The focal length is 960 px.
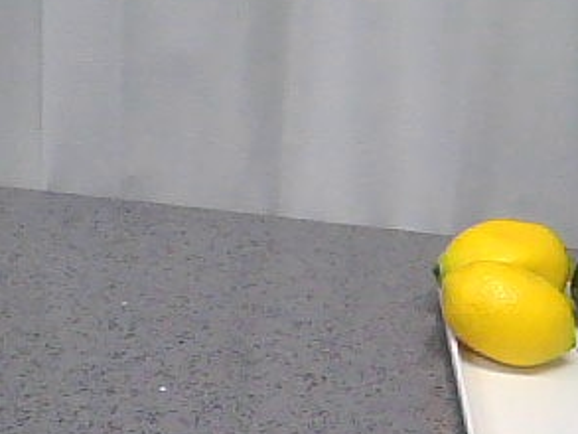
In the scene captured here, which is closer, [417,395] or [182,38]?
[417,395]

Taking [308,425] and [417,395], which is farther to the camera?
[417,395]

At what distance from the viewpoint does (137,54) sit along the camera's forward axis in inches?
27.99

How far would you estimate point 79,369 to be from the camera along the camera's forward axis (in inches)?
20.35

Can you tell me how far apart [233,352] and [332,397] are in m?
0.069

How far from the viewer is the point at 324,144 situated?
2.416 feet

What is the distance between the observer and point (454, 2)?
2.269ft

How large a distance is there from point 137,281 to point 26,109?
0.187 metres

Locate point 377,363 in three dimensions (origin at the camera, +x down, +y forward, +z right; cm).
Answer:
(8.4, 55.0, 5.1)

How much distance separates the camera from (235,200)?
756 mm

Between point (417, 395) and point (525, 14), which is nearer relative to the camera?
point (417, 395)

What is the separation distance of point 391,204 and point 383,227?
0.067 ft

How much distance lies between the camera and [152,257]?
66.4 cm

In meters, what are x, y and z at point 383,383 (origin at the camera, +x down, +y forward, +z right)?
(0.092, 0.530, 0.052)

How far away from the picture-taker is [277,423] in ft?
1.590

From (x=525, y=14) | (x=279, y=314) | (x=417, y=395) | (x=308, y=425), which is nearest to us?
(x=308, y=425)

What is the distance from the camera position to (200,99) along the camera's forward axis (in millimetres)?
724

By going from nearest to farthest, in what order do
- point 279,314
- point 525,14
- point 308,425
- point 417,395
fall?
1. point 308,425
2. point 417,395
3. point 279,314
4. point 525,14

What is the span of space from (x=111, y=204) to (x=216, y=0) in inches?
6.88

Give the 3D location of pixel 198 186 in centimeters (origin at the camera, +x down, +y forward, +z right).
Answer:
(-2.3, 75.1, -7.0)

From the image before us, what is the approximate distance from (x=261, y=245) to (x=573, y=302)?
0.732ft

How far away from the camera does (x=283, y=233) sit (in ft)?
2.380

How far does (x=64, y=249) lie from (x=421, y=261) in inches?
9.93
